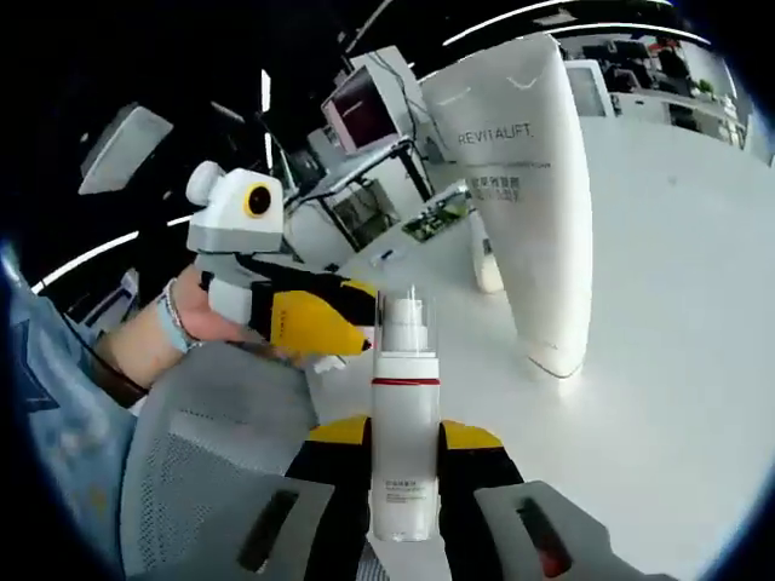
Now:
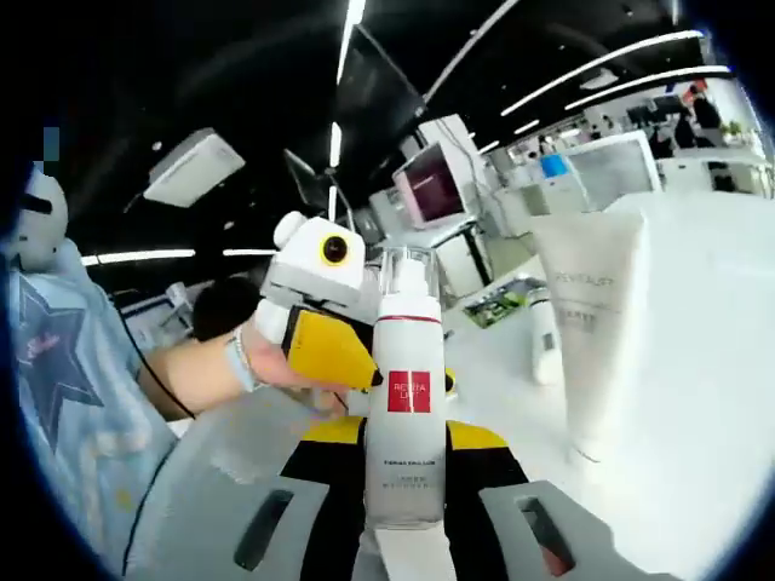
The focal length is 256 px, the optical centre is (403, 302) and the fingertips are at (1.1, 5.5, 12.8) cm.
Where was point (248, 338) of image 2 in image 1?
[179, 295]
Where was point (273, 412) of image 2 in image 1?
[219, 371]
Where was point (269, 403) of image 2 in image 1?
[214, 363]
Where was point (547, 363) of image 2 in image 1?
[489, 269]
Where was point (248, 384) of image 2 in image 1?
[182, 343]
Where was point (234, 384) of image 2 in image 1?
[169, 346]
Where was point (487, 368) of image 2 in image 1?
[429, 283]
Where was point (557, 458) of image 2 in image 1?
[514, 373]
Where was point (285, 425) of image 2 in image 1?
[236, 382]
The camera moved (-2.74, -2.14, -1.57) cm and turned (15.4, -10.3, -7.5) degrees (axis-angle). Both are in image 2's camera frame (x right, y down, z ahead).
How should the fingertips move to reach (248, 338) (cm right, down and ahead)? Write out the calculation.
In image 1: (179, 295)
Lens distortion: too large to triangulate
Depth ~ 19.7 cm
Right of the camera ~ -13.7 cm
Down from the camera ~ 3.2 cm
Offset = (right, down, depth) - fingertips = (-13.7, 3.2, 19.7) - (1.1, 5.5, 12.8) = (-14.8, -2.3, 6.9) cm
Would the fingertips close on that exact spot? no
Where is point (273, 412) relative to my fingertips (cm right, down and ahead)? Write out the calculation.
In image 1: (219, 371)
Lens distortion: too large to triangulate
Depth ~ 25.3 cm
Right of the camera ~ -15.3 cm
Down from the camera ~ 12.9 cm
Offset = (right, down, depth) - fingertips = (-15.3, 12.9, 25.3) - (1.1, 5.5, 12.8) = (-16.4, 7.4, 12.5) cm
Would the fingertips close on that exact spot? no
